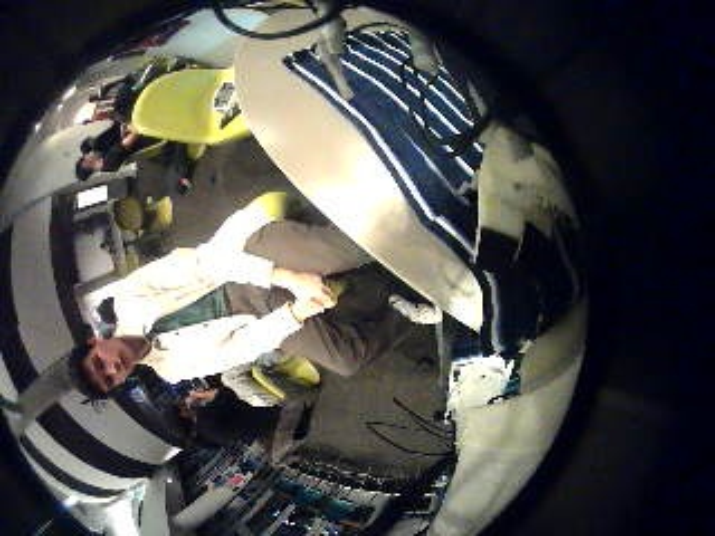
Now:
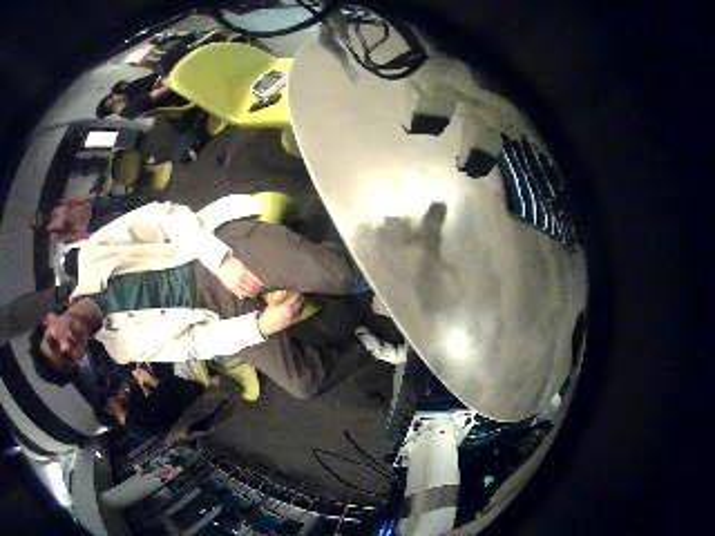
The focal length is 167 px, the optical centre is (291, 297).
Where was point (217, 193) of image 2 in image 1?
[221, 209]
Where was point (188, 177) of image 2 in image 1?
[190, 204]
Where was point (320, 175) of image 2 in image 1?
[294, 171]
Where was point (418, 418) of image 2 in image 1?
[456, 366]
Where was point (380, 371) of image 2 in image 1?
[422, 335]
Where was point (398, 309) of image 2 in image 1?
[392, 260]
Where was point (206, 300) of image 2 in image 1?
[241, 305]
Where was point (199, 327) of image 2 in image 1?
[240, 330]
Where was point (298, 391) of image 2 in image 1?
[344, 370]
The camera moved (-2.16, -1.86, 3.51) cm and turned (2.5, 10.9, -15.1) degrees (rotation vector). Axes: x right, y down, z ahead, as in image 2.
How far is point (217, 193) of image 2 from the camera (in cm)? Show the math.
Match in image 1: (221, 209)
Lens distortion: too large to triangulate
Estimated depth ≈ 121.7 cm
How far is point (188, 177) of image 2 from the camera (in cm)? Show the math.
Match in image 1: (190, 204)
Lens distortion: too large to triangulate
Estimated depth ≈ 136.7 cm
